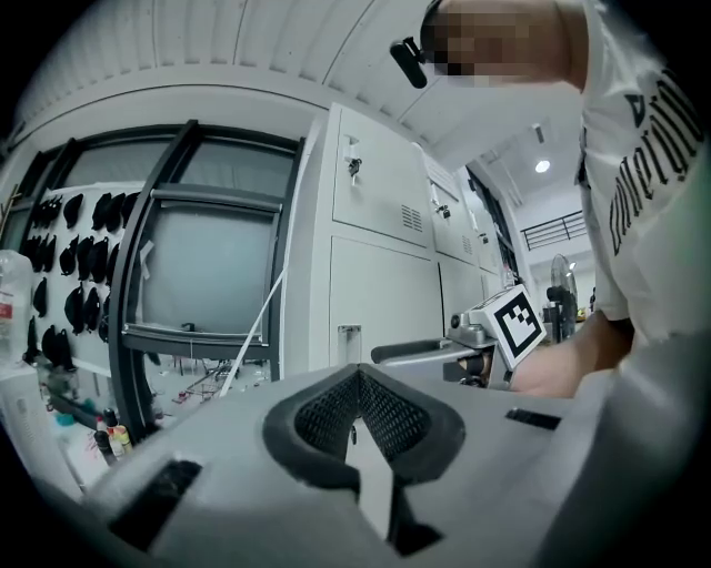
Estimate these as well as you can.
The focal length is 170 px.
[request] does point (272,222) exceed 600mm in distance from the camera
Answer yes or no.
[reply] yes
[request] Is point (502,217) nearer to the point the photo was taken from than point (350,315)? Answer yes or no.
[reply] no
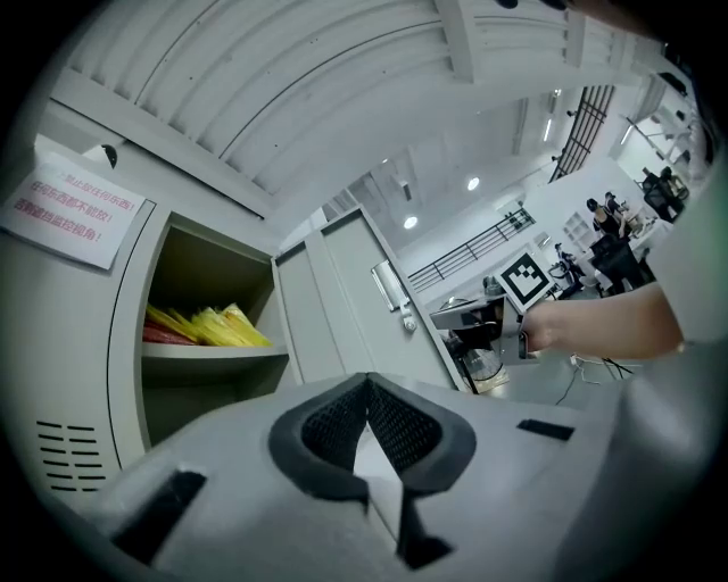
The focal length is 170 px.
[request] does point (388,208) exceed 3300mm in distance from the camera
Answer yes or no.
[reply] yes
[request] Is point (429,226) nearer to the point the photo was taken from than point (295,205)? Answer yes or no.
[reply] no
